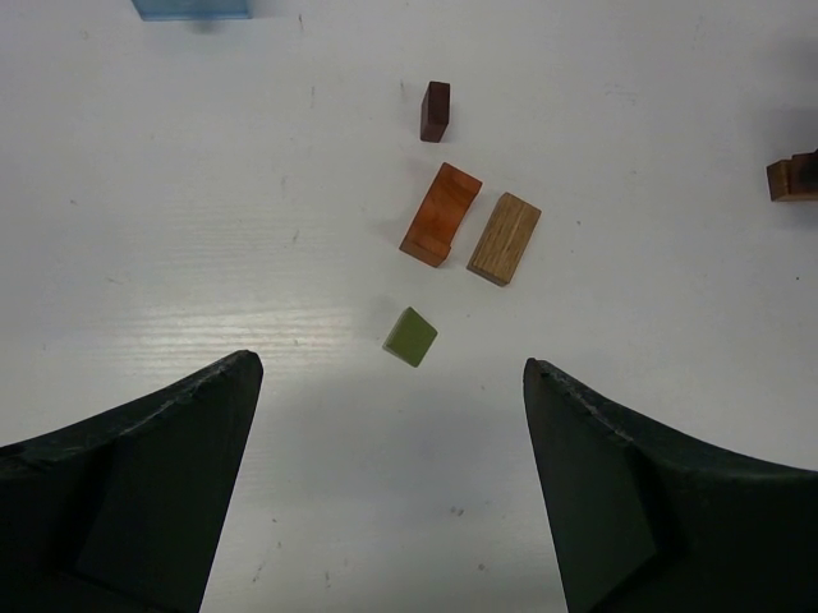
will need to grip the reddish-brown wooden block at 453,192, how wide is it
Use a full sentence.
The estimated width of the reddish-brown wooden block at 453,192 is 29 millimetres.

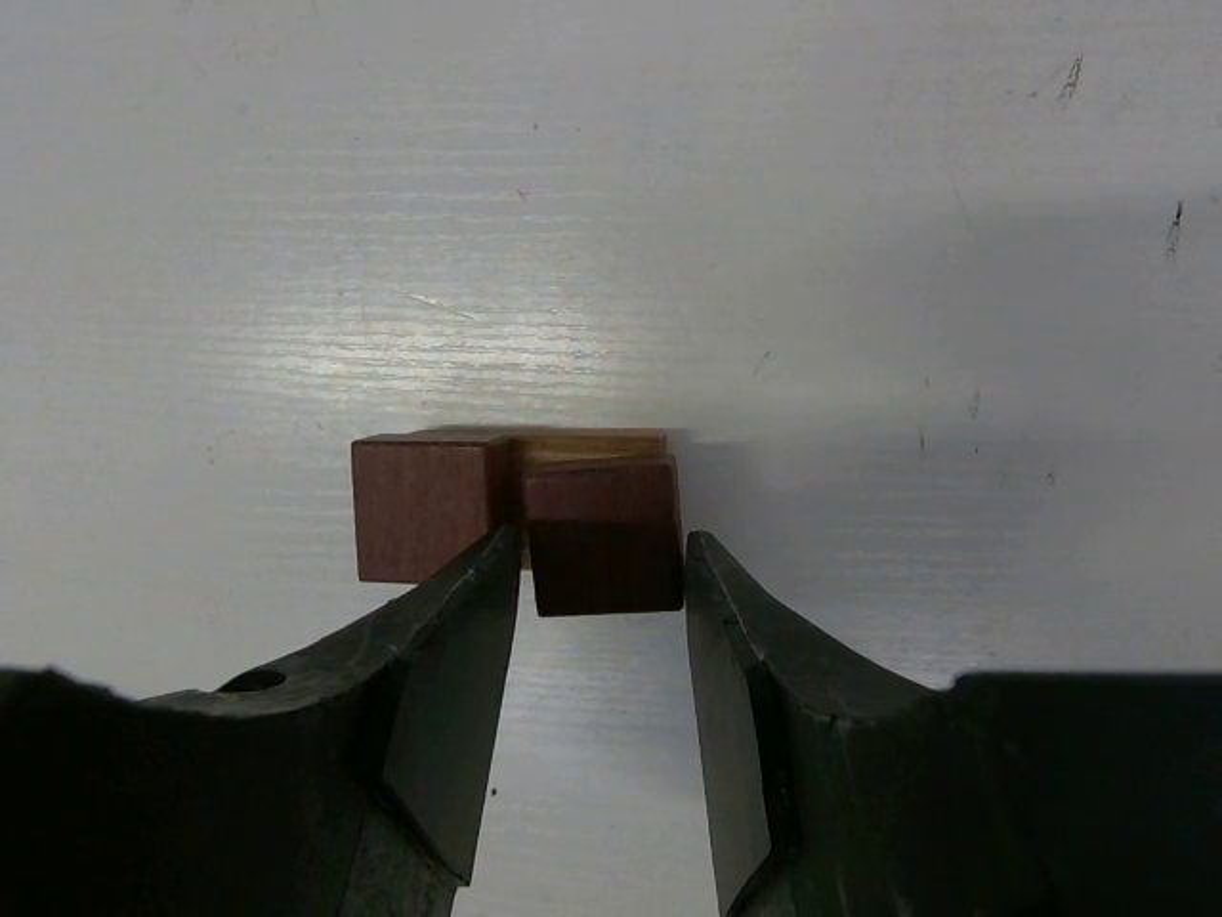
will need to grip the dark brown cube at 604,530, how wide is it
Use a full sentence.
The estimated width of the dark brown cube at 604,530 is 29 millimetres.

